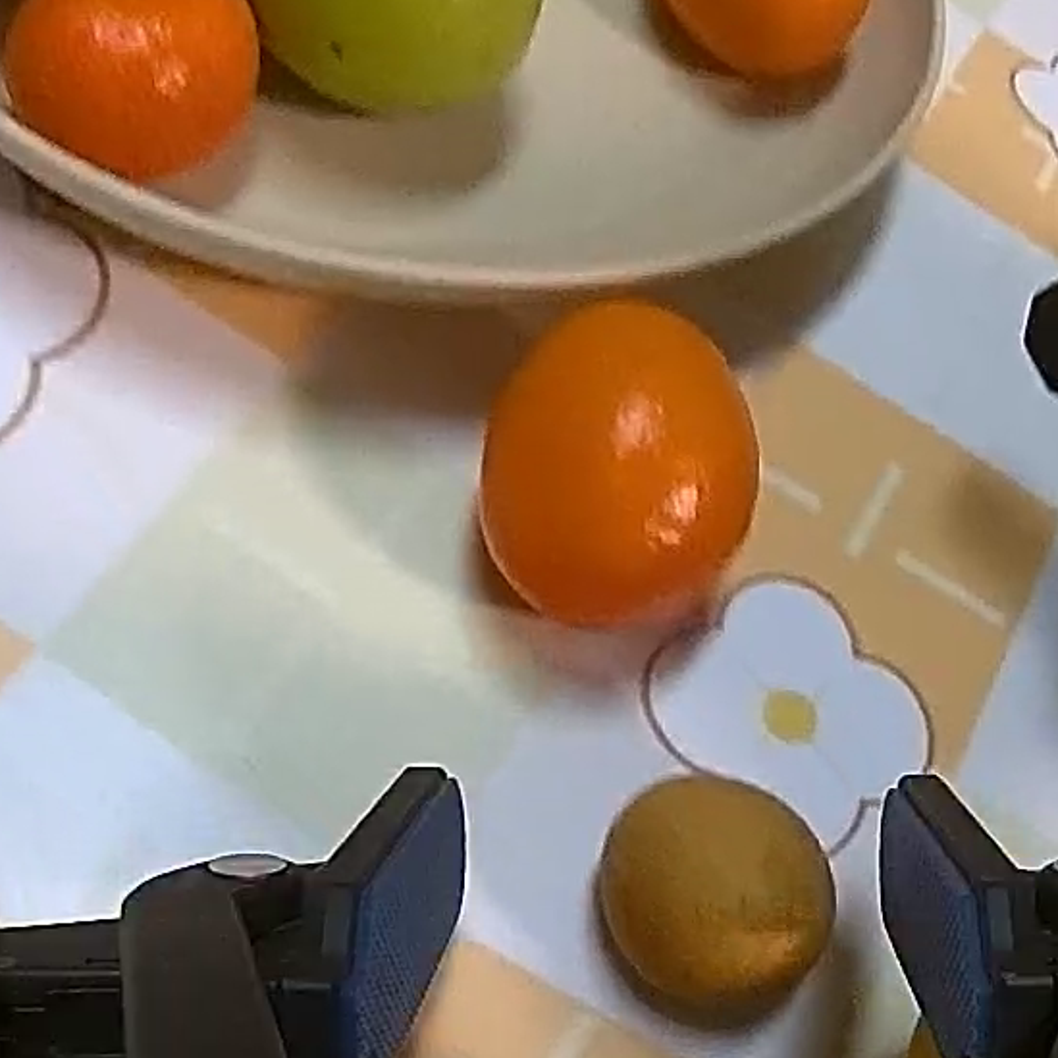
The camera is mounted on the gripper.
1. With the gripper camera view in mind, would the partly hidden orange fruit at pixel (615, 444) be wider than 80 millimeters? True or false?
false
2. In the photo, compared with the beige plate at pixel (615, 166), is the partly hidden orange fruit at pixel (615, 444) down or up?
down
